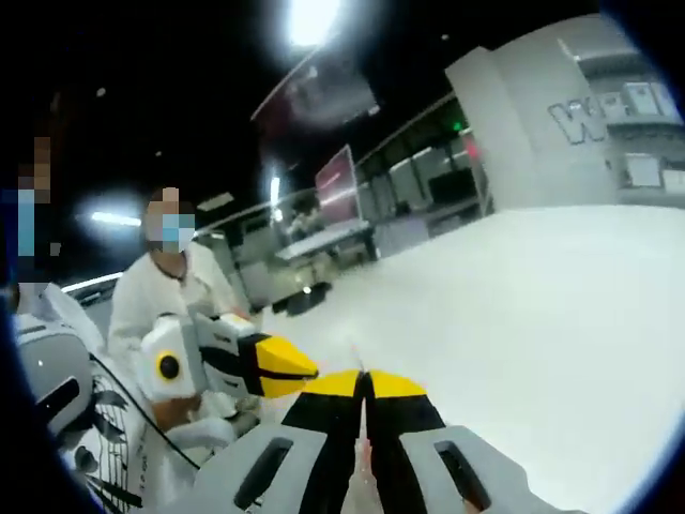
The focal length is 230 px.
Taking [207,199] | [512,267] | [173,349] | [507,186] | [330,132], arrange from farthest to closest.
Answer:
[207,199]
[507,186]
[330,132]
[512,267]
[173,349]

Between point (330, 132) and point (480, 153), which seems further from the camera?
point (480, 153)

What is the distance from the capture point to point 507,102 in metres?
1.60

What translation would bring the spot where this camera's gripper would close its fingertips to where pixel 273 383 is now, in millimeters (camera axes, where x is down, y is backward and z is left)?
(36, -23, 77)

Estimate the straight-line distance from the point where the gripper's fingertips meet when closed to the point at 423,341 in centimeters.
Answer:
15.6

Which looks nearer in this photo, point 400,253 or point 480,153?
point 400,253

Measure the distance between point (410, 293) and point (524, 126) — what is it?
2.60 m

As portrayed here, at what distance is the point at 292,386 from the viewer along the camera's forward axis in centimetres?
14.6

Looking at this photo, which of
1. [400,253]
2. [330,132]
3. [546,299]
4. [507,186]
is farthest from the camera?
[507,186]

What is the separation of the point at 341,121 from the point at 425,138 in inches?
144.40

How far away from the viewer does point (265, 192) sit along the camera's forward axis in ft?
14.98

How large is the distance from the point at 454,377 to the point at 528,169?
2.67 m

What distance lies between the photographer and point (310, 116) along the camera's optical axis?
616 mm

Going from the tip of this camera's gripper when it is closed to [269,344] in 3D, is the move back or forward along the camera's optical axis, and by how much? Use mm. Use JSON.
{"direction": "forward", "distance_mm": 27}

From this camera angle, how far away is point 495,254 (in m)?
0.46

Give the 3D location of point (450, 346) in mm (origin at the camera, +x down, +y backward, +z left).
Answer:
(92, -234, -105)

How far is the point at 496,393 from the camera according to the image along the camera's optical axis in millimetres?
145

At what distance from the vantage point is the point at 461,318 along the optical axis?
0.910ft

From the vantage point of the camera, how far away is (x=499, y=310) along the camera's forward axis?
0.26 meters

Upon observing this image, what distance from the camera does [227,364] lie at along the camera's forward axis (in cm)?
16.0

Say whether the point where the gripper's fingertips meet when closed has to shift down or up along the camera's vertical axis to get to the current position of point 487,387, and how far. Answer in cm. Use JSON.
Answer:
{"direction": "down", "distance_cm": 5.2}

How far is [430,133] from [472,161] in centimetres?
142.2

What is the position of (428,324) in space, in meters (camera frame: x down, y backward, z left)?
(0.081, -0.295, -0.096)

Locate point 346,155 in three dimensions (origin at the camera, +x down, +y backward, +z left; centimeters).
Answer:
(-32.5, -61.4, 3.6)

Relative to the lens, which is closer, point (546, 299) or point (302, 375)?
point (302, 375)

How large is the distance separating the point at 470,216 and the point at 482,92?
5.279ft

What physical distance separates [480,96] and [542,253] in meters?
2.69
